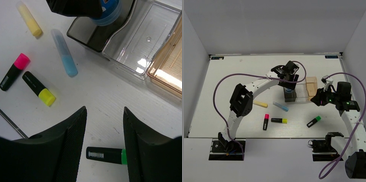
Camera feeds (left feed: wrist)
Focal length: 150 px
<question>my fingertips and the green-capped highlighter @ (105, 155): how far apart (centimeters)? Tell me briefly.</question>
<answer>Measured at the fingertips, my distance to the green-capped highlighter @ (105, 155) is 16 cm.</answer>
